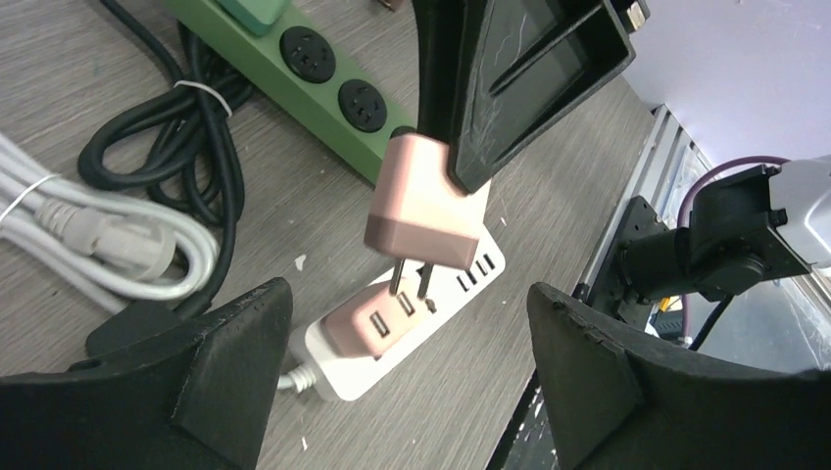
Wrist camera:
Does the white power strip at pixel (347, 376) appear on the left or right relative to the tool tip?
Left, that's it.
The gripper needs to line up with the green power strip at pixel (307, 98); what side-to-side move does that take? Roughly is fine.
Probably 6 centimeters left.
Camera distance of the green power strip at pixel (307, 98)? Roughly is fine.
25 centimeters.
